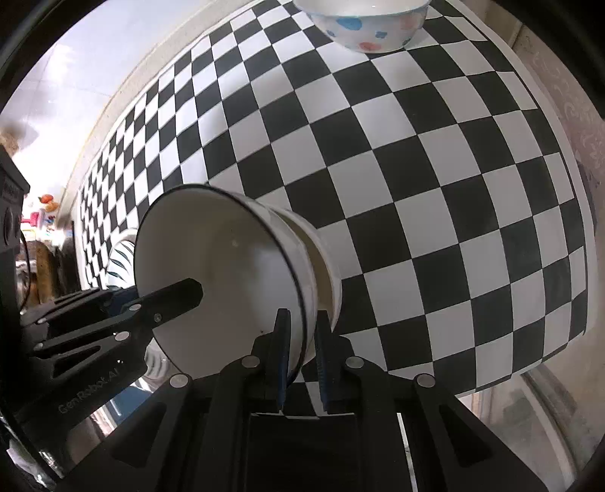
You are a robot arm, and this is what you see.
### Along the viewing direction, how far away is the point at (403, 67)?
approximately 14.1 centimeters

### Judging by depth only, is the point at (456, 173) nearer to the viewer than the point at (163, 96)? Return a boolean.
true

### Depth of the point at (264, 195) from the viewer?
approximately 20.0 centimeters

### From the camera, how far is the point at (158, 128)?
approximately 24.5 centimeters

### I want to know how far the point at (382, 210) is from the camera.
approximately 16.8 centimeters

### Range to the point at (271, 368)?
approximately 7.8 centimeters

